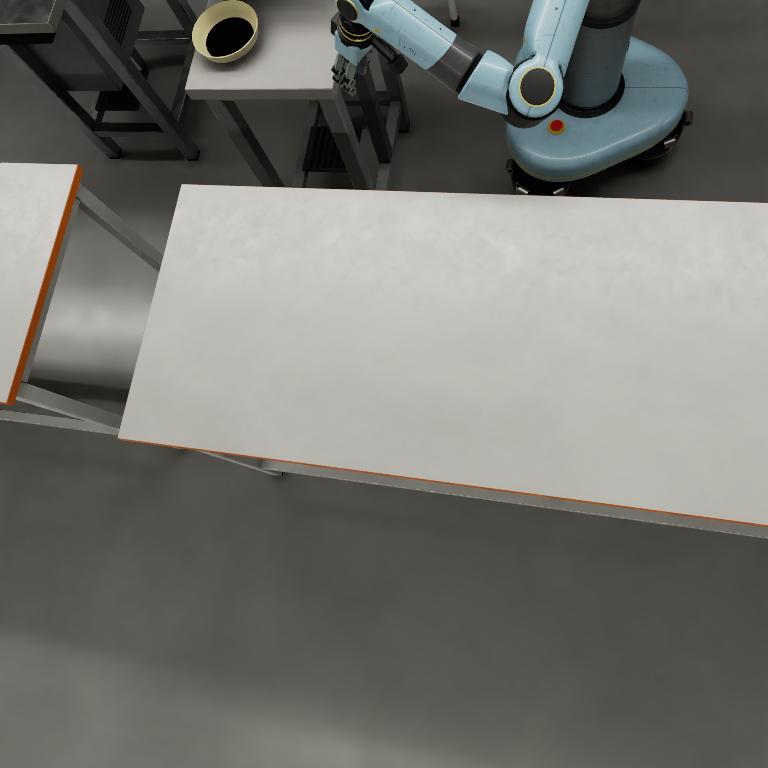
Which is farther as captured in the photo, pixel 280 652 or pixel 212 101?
pixel 280 652

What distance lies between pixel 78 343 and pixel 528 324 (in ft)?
5.537

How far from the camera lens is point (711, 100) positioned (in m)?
1.918

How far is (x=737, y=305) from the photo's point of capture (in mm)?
1000

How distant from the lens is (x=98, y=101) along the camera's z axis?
214.9cm

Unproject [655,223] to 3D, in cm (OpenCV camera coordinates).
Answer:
(47.2, -27.9, 106.1)

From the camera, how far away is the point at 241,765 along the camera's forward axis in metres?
1.673

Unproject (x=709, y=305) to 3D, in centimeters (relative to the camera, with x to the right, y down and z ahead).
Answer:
(53.8, -13.0, 100.9)

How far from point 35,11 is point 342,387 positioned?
1257 mm

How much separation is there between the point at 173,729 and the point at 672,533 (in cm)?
148.6

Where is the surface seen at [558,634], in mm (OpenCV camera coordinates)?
(461, 661, 1612)

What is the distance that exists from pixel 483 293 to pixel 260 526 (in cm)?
109.9

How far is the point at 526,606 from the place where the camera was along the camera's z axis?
164.4 cm

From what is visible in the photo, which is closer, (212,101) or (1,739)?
(212,101)

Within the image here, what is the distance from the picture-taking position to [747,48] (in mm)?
1941

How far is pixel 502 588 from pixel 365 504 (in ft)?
1.469

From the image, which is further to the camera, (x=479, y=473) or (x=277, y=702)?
(x=277, y=702)

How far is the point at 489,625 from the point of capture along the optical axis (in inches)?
64.89

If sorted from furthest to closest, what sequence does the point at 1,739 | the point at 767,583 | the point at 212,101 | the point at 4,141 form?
the point at 4,141
the point at 1,739
the point at 767,583
the point at 212,101

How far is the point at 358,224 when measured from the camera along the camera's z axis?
116.9 cm

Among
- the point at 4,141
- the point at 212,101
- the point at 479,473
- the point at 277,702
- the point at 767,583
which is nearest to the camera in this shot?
the point at 479,473

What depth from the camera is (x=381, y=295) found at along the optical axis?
1122 mm

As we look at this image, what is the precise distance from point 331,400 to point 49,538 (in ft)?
4.538
